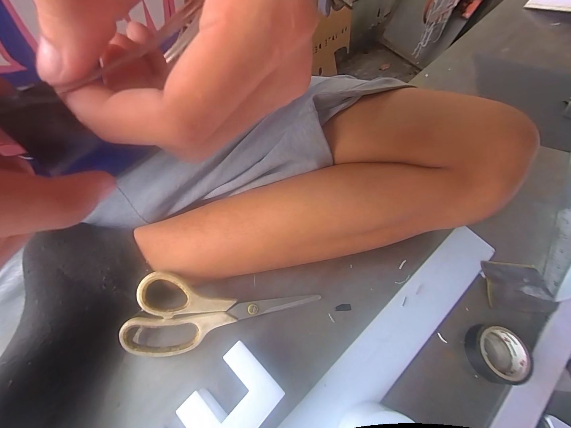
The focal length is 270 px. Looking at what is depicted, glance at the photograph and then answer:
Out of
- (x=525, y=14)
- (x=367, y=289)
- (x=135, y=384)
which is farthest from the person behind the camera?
(x=525, y=14)

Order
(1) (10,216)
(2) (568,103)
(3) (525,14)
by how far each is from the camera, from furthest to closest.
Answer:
(3) (525,14) > (2) (568,103) > (1) (10,216)

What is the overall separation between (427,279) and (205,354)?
0.249m

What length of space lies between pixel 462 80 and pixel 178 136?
2.024 feet

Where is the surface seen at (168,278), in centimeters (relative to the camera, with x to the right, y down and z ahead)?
(-10.9, 6.0, 25.1)

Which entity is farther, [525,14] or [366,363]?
[525,14]

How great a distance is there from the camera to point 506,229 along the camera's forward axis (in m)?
0.341

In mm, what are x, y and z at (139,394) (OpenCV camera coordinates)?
(-132, 163, 242)

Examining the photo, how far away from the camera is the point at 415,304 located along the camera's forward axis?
29.2cm

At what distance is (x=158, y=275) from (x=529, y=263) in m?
0.415

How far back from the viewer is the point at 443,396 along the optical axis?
25.5 centimetres

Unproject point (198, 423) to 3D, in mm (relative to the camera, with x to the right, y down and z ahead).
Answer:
(-66, 159, 203)

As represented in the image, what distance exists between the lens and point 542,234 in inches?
13.72

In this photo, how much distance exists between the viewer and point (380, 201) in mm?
243

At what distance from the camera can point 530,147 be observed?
230mm

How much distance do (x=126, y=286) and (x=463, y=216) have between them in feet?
1.073

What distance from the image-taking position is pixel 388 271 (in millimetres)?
314

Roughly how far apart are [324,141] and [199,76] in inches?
7.52

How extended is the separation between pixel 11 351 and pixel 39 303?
36mm

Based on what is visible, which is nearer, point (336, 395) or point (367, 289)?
point (336, 395)

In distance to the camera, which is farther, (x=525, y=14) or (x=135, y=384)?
(x=525, y=14)

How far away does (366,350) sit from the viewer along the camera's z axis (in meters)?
0.271

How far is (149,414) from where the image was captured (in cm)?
23.6
